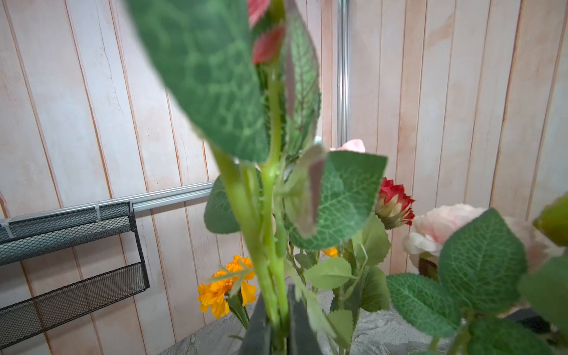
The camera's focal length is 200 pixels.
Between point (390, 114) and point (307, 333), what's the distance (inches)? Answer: Looks like 30.5 in.
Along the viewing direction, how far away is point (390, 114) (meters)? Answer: Depth: 0.688 m.
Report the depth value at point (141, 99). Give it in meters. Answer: 0.425 m from the camera.
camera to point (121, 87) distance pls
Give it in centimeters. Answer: It's 40.3 cm away.
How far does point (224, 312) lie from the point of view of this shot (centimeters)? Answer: Point (224, 312) sits about 20.5 cm away.
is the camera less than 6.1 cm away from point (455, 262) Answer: no
